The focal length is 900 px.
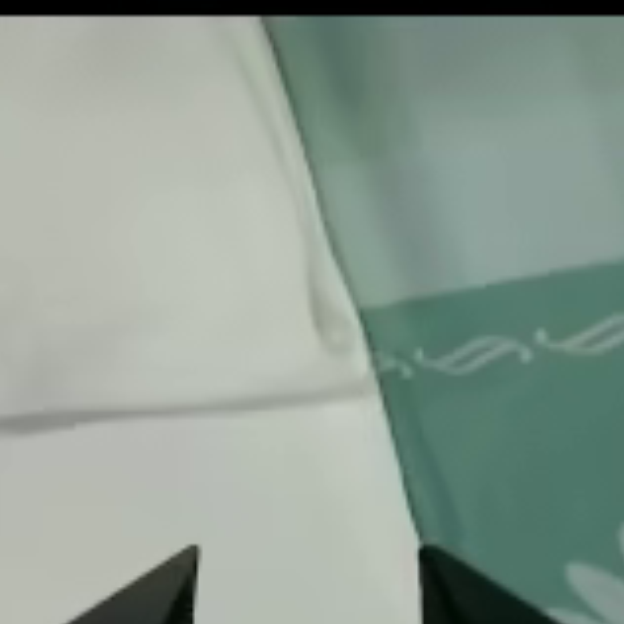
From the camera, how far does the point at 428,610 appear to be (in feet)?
0.592

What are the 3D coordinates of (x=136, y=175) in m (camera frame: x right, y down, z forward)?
(-0.054, -0.042, 0.284)

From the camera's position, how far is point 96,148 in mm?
287

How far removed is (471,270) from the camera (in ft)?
0.812

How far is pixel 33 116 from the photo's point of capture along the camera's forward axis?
11.50 inches

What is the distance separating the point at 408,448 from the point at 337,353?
0.037 meters

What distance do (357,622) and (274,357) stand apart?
108mm

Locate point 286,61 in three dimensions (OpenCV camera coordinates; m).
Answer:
(-0.007, -0.066, 0.246)

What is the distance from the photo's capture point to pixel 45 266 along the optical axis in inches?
12.50

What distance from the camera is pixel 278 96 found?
9.91 inches

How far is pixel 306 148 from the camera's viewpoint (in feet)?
0.835

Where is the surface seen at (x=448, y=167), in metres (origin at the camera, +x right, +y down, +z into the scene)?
(0.035, -0.037, 0.239)

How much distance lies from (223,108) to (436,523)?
14.3cm

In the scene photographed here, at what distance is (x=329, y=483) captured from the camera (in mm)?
301

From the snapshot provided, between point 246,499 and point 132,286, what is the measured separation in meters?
0.087

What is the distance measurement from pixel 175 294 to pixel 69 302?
0.047 metres

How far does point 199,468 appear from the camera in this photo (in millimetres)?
326

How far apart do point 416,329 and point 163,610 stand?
131mm
